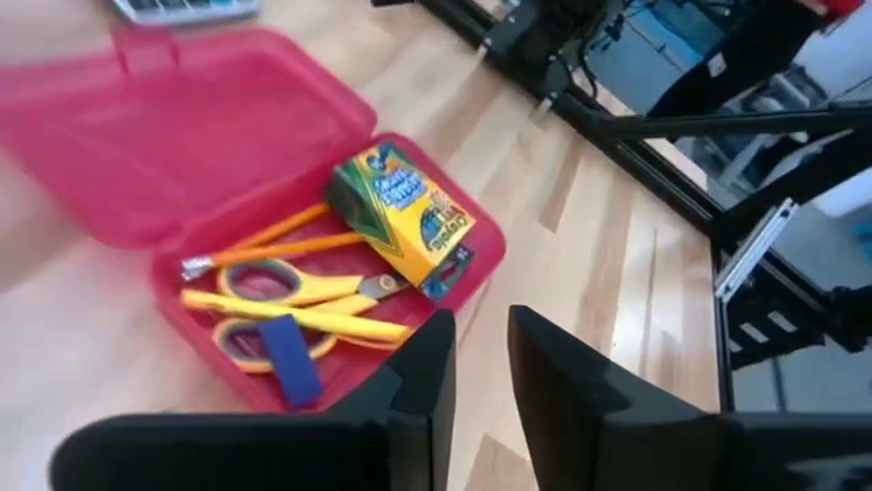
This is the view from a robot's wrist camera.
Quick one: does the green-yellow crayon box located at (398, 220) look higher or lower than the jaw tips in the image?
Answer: The green-yellow crayon box located at (398, 220) is higher in the image.
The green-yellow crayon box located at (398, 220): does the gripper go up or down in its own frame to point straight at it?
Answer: Move down.
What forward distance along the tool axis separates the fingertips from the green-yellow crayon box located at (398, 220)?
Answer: I'd say 0.196 m.
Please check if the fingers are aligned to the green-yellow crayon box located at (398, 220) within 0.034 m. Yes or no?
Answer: no
